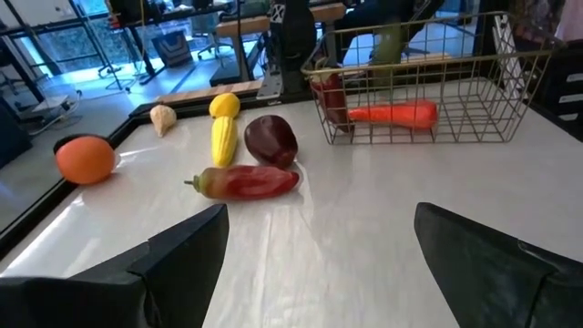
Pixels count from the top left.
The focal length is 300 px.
Q: To carry the dark red pepper at (240, 182) over to the carrot at (414, 114), should the arm head toward the right side of the frame?
A: Yes
Q: If a tracker's offset is estimated x minus true x (rightward positive), and it put the estimate on the carrot at (414, 114) when the truth was the dark red pepper at (240, 182), is the offset positive or negative?
A: Positive
